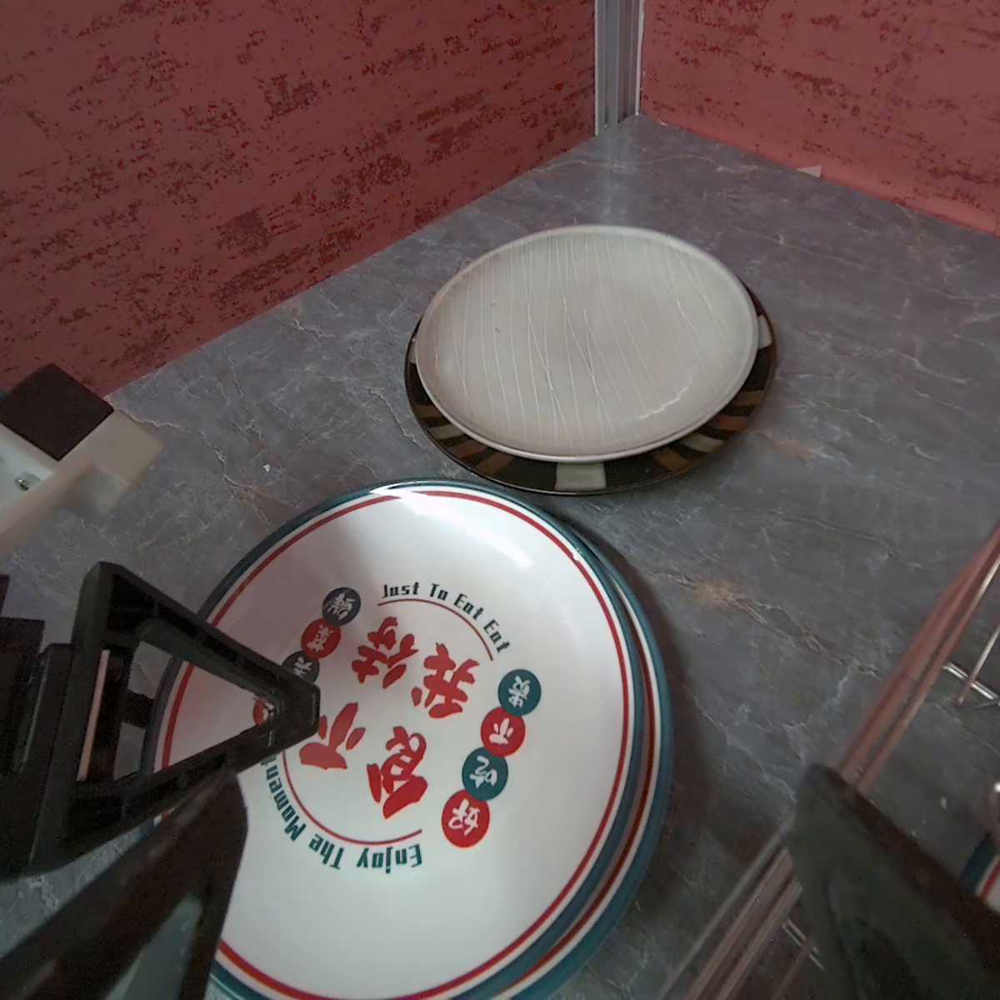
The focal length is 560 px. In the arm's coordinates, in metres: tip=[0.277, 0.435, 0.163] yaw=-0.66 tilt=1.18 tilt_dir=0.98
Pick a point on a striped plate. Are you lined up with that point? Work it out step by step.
Striped plate: pixel (593, 473)
Going straight down, the gripper lands at: (558, 903)
Offset right in the image ≈ 0.029 m
Offset up in the image ≈ 0.171 m
Image right, in the arm's axes = (cos(yaw), sin(yaw)) = (cos(-0.66), sin(-0.66)) = (0.790, -0.613)
Image up, in the arm's axes = (-sin(yaw), cos(yaw)) = (0.613, 0.790)
Move = offset right × image right + offset up × image up = 0.029 × (0.790, -0.613) + 0.171 × (0.613, 0.790) = (0.128, 0.117) m
New position = tip + move = (0.277, 0.435) + (0.128, 0.117) = (0.405, 0.552) m
Length of the move = √(0.128² + 0.117²) = 0.173 m
Lined up (within 0.02 m)? 0.173 ≥ 0.02, so no
